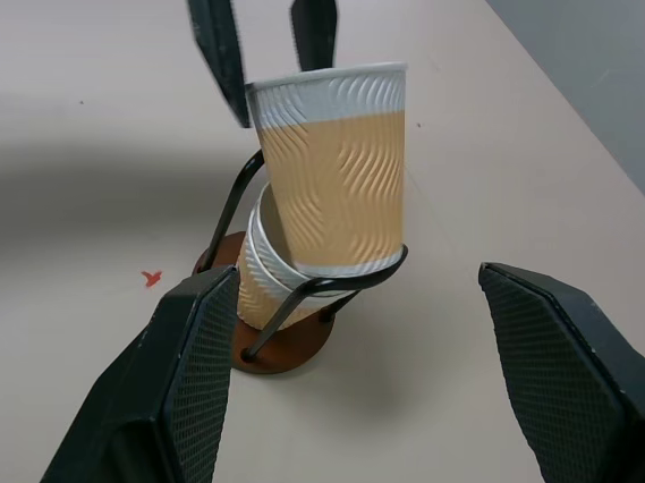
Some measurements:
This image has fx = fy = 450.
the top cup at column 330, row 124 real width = 0.06 metres
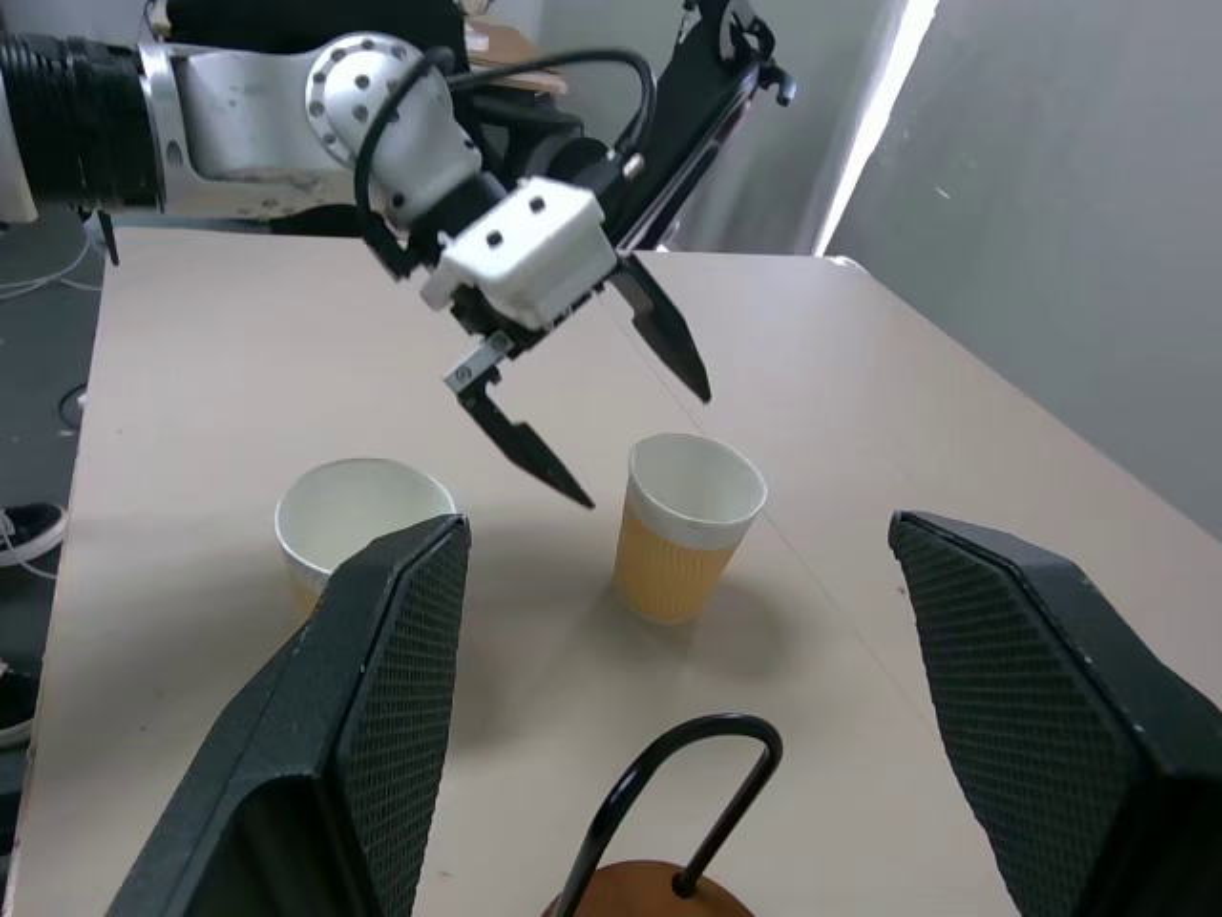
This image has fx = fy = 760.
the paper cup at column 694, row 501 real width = 0.06 metres
